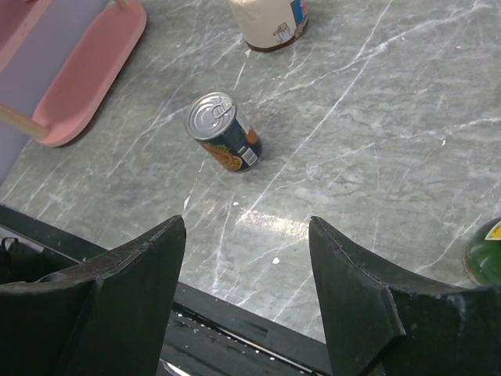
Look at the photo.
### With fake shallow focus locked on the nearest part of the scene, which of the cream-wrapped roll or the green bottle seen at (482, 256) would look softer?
The cream-wrapped roll.

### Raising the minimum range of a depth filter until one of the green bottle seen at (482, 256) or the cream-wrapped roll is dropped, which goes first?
The green bottle.

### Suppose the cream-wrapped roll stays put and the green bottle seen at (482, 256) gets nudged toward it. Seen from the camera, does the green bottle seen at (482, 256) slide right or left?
Left.

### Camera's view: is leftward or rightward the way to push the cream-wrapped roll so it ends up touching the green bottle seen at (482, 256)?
Rightward.

